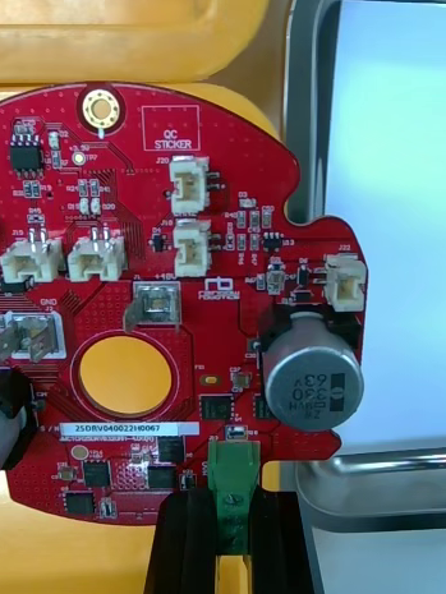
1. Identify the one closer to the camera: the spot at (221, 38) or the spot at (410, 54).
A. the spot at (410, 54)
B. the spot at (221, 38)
B
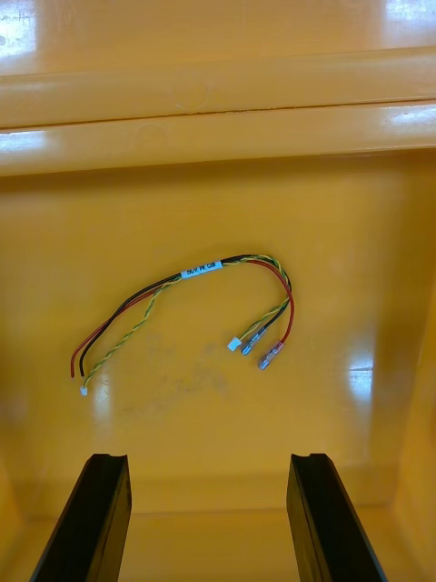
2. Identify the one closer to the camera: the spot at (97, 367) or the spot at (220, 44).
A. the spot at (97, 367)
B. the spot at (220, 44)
B
